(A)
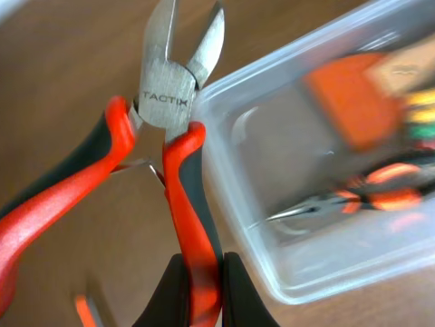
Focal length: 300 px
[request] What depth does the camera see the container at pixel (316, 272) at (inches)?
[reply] About 12.7 inches.
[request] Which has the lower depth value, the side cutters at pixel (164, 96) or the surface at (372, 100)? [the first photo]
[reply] The side cutters at pixel (164, 96).
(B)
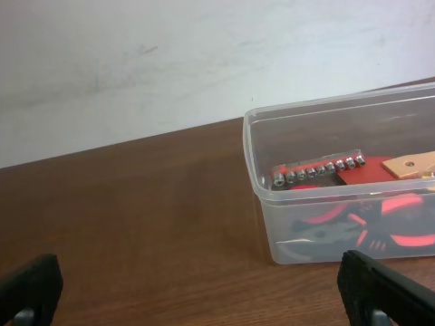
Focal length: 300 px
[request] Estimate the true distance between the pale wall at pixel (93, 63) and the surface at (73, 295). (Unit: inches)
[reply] About 15.9 inches.
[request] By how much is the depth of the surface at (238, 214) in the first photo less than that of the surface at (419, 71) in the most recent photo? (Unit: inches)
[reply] 11.8 inches.
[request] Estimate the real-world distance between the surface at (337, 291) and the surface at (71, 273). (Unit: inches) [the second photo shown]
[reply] About 11.0 inches.
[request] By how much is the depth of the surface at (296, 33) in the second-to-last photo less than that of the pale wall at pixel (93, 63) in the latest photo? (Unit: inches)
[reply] 8.5 inches.
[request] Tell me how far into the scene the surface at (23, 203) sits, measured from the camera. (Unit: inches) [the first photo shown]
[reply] About 3.2 inches.
